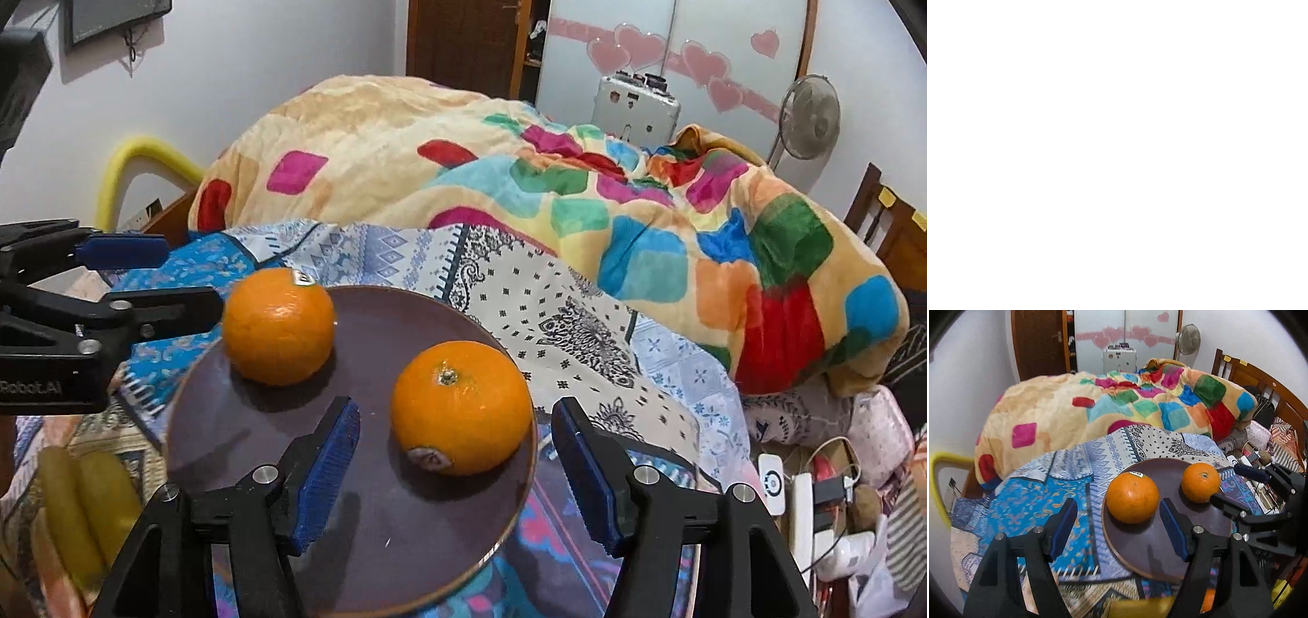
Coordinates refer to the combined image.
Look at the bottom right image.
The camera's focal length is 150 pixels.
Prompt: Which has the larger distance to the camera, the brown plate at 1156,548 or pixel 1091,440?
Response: Pixel 1091,440

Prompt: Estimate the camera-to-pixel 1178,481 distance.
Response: 230 millimetres

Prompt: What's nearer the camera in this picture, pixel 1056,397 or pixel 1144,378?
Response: Pixel 1056,397

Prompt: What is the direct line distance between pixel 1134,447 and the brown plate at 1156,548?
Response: 231 millimetres

